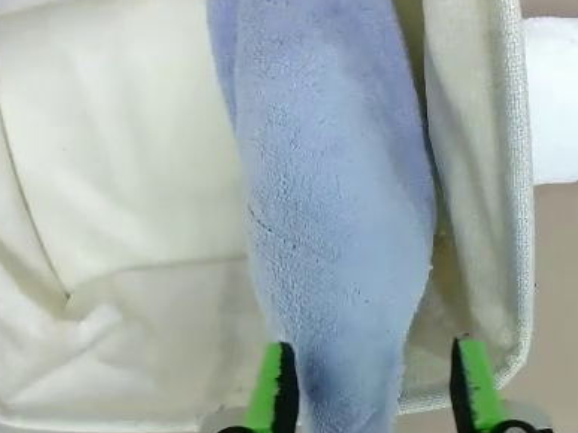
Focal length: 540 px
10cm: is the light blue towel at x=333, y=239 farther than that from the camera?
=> yep
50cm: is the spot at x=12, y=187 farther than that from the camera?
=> nope
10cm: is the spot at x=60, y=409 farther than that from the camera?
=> yep
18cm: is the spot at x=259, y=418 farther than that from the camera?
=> nope
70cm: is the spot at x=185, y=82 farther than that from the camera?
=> nope
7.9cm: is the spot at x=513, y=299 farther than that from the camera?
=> yep
